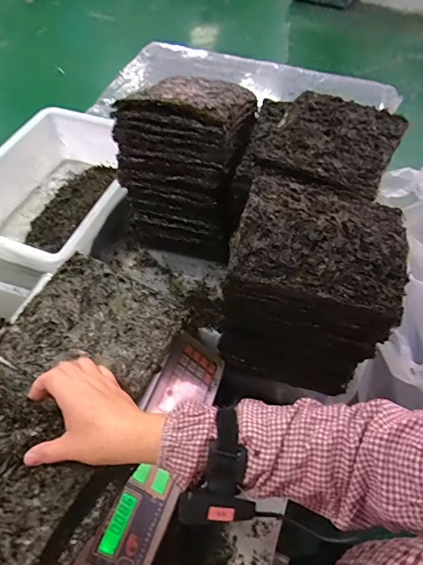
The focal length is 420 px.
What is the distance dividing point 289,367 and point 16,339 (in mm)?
384

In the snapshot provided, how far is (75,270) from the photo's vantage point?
588 mm

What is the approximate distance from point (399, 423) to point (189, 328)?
0.43 meters

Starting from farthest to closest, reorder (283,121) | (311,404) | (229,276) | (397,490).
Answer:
(283,121) → (229,276) → (311,404) → (397,490)

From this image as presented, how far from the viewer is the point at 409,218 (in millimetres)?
1067

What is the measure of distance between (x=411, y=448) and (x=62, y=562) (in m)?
0.34

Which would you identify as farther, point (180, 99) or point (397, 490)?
point (180, 99)

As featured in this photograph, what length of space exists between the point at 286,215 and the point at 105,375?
0.28m

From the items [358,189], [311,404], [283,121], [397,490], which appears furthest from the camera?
[283,121]

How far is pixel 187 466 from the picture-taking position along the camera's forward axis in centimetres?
37.8

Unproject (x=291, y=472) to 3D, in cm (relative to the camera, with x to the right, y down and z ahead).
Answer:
(7.2, 17.1, 37.5)

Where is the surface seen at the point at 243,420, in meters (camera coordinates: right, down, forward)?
(0.030, 0.132, 0.401)

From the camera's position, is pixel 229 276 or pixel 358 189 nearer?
pixel 229 276

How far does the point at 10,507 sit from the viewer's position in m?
0.40

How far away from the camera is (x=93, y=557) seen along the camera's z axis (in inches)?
18.29

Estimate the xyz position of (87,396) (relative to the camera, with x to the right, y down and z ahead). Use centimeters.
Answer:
(-12.4, 11.4, 41.4)

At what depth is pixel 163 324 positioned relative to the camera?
0.55 metres

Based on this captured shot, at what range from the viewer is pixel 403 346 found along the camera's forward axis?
769mm

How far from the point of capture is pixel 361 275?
1.565ft

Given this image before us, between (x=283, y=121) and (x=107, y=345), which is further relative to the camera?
(x=283, y=121)

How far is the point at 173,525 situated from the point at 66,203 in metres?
0.63

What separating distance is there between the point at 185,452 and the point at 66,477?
0.14m

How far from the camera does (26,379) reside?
499mm
